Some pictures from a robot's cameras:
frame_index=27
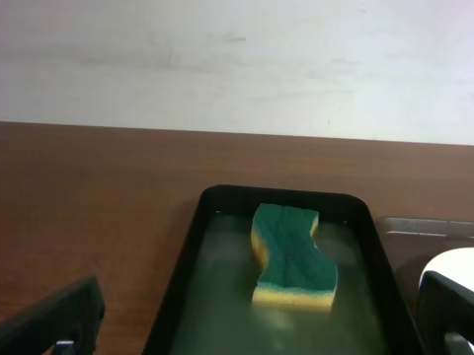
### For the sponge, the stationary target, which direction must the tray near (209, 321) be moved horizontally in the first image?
right

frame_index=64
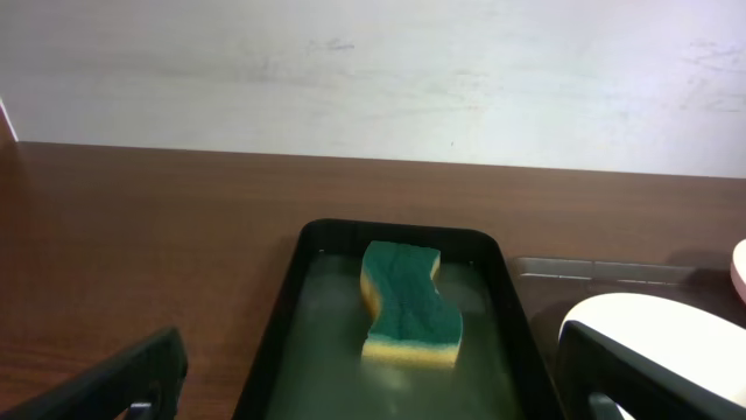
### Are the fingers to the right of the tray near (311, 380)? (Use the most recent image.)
yep

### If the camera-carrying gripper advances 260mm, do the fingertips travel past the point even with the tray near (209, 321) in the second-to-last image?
yep

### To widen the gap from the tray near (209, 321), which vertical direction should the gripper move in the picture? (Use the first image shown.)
up

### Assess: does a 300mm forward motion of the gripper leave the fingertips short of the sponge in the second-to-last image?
nope

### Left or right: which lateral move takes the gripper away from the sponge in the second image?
left

